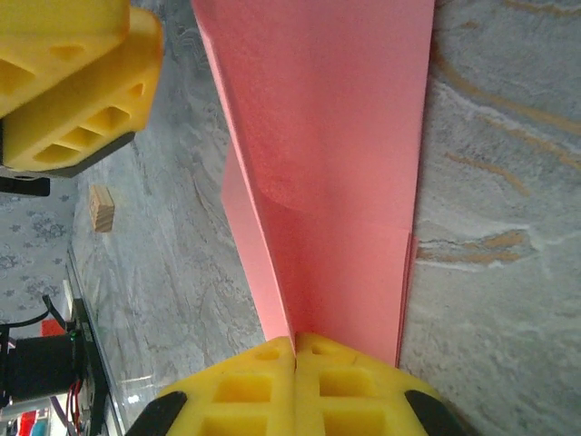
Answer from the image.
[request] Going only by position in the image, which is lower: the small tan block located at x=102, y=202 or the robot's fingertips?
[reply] the robot's fingertips
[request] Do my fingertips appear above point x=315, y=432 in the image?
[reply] yes
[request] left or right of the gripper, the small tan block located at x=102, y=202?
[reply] left
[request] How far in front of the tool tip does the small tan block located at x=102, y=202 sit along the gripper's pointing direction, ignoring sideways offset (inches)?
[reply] 10 in
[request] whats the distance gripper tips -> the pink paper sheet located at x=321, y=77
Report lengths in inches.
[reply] 3 in
